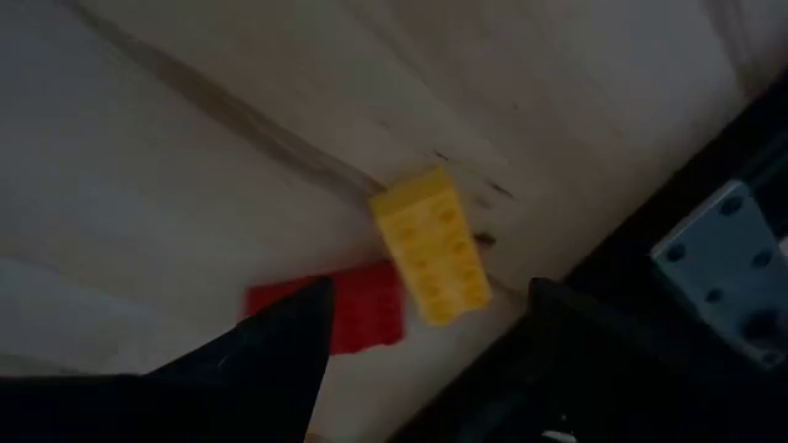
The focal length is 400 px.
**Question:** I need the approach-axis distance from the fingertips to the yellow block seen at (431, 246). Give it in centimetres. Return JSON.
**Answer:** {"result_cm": 5.0}

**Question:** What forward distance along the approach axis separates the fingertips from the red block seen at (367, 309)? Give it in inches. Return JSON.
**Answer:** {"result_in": 2.0}

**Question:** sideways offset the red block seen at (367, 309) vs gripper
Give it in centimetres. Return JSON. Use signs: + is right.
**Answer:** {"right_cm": -2.4}

